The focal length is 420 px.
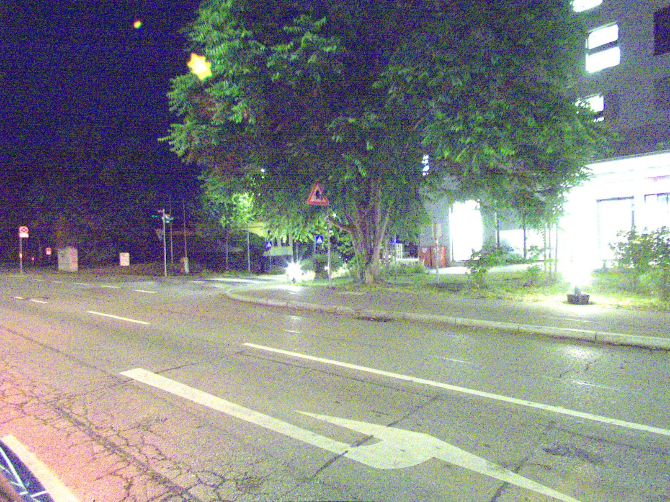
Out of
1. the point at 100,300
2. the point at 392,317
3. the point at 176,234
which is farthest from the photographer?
the point at 176,234

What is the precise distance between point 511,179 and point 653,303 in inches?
199

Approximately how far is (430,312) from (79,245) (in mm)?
27956

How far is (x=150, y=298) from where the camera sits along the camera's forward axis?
1328 cm

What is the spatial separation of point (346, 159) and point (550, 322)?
524cm

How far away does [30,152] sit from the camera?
38331 mm

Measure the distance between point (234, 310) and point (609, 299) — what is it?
8392 mm

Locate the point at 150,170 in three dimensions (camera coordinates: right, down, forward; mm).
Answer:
(-14703, -6298, 33399)

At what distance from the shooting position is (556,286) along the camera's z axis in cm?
1120

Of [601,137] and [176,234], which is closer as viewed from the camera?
[601,137]

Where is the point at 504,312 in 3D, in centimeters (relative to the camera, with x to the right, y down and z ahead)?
(324, 114, 797)

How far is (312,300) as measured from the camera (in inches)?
410

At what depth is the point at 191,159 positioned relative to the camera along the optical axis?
436 inches

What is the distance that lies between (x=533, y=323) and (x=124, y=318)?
818 cm

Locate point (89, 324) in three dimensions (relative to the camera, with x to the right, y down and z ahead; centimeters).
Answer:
(-492, 144, 841)

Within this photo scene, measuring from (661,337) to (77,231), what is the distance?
33054 millimetres

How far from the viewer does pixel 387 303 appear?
9471mm

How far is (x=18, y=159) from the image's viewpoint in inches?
1495

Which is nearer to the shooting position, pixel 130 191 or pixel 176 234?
pixel 130 191

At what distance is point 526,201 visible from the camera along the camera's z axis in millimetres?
10325

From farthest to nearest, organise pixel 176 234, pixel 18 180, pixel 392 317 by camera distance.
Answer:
1. pixel 176 234
2. pixel 18 180
3. pixel 392 317

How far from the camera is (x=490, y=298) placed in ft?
32.0

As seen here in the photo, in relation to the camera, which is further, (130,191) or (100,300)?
(130,191)
